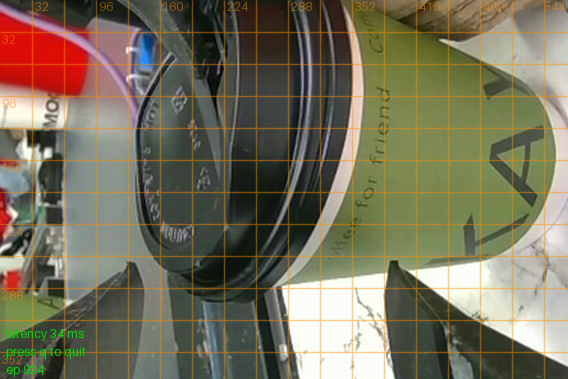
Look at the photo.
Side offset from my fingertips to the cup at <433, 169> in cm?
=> right 4.2
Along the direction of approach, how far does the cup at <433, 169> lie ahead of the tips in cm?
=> 2.0
